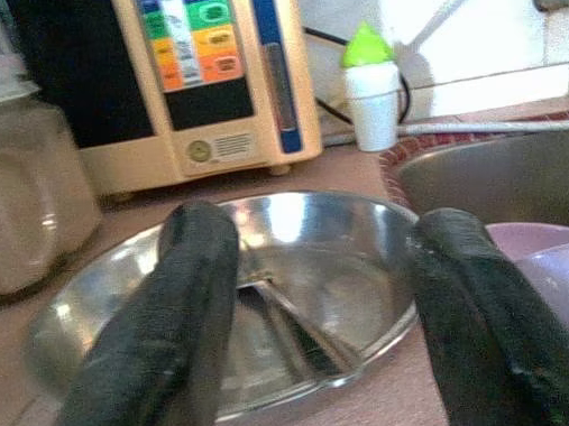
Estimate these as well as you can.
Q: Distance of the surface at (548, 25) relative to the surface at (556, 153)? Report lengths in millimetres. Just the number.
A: 154
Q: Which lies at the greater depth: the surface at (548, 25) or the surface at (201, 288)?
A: surface at (548, 25)
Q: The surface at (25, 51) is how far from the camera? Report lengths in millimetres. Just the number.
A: 361
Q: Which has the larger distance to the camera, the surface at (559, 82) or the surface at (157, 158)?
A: surface at (559, 82)
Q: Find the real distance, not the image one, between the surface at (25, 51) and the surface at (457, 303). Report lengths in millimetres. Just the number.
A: 398
